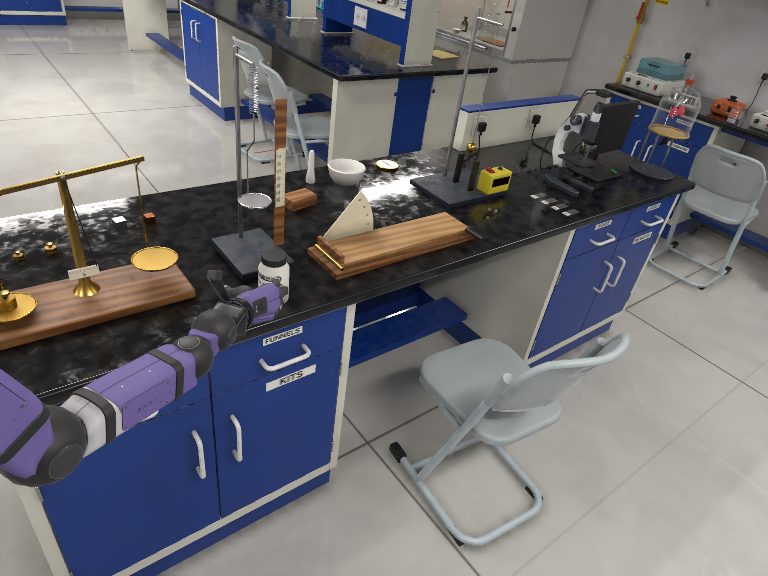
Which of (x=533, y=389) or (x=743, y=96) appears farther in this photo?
(x=743, y=96)

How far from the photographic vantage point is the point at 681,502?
6.807 feet

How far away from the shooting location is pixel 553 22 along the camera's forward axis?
4.389 m

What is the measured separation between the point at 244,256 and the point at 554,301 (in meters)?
1.349

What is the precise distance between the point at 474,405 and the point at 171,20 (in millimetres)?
8548

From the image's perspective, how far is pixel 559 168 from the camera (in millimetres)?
2153

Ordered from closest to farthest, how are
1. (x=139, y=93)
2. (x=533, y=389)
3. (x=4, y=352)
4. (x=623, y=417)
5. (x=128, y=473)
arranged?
(x=4, y=352), (x=128, y=473), (x=533, y=389), (x=623, y=417), (x=139, y=93)

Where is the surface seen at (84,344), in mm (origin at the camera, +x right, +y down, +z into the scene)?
(-620, 117, 1115)

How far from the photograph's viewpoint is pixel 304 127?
360.6 centimetres

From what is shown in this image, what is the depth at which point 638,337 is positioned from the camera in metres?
2.932

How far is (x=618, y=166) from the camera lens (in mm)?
2460

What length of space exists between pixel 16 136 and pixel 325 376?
386.2 cm

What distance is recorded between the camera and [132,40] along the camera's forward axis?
20.909ft

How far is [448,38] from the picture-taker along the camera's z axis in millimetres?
4790

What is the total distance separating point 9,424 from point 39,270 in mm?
862

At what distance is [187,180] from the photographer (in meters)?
3.800

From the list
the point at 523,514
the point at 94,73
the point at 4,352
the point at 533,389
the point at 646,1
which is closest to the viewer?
the point at 4,352

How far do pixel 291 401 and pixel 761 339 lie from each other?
2872 mm

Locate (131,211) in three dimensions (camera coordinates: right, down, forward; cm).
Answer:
(-74.2, -22.5, 158.1)

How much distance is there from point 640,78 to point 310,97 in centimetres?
290.3

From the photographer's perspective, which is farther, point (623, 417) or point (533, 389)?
point (623, 417)

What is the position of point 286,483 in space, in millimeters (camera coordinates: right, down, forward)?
(-310, 622, 1713)
